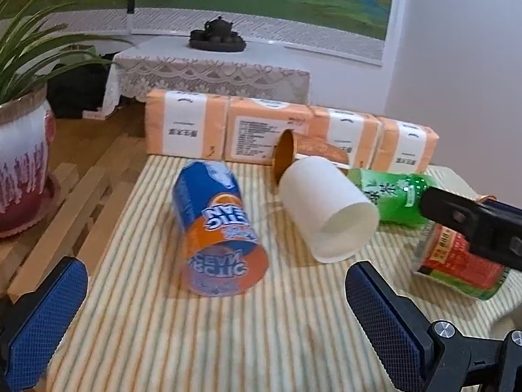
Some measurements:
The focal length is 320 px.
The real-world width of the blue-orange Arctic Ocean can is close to 54 millimetres.
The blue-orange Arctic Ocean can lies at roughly 223 millimetres from the camera.
